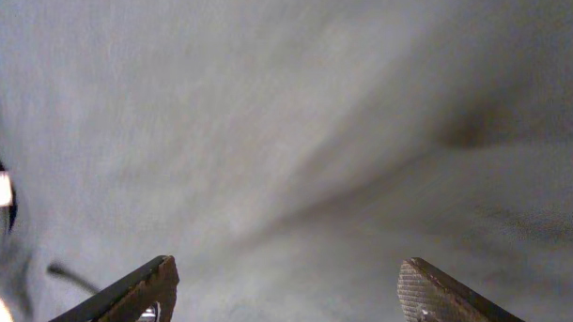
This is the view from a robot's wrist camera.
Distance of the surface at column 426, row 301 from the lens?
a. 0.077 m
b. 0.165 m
a

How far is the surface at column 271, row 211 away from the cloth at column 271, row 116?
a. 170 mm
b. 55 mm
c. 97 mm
b

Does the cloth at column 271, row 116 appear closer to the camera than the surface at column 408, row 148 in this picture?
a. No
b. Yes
a

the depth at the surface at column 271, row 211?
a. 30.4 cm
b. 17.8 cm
b

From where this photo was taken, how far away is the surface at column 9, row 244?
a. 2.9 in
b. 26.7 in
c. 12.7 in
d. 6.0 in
c

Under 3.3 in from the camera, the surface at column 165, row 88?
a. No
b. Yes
a

